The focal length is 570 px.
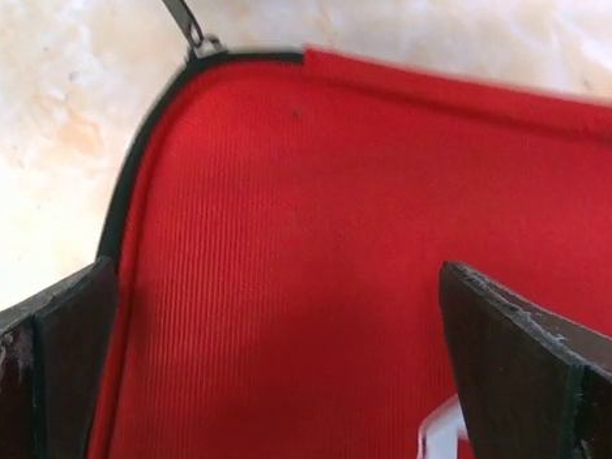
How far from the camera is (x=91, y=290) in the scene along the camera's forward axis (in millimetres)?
126

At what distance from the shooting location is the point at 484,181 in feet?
0.591

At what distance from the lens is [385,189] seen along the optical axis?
0.572 feet

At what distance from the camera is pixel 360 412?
0.533ft

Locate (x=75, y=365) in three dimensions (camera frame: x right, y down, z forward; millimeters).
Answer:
(-48, 28, 117)

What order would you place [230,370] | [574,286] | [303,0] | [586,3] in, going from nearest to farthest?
[230,370]
[574,286]
[303,0]
[586,3]

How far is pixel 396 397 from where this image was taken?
16.5 cm

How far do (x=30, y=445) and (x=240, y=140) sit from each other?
10.0cm

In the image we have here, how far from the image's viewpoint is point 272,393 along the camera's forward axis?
15.8cm

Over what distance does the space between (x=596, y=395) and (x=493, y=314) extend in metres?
0.036

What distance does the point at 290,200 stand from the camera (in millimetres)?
168

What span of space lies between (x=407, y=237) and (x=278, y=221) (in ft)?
0.131

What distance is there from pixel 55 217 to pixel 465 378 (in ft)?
0.628

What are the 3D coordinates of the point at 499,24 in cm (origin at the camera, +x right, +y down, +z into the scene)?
(10.2, -10.9, 29.6)

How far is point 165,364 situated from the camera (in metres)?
0.154

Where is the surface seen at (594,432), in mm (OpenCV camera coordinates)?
(38, 27, 77)

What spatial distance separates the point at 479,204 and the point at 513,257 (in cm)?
1.9

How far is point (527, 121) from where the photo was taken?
0.612 ft

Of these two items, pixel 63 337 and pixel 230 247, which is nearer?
pixel 63 337

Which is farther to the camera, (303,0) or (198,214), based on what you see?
(303,0)

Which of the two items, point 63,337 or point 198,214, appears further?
point 198,214

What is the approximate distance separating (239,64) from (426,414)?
0.118m

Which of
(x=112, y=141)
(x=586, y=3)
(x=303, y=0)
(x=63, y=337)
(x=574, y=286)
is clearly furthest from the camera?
(x=586, y=3)
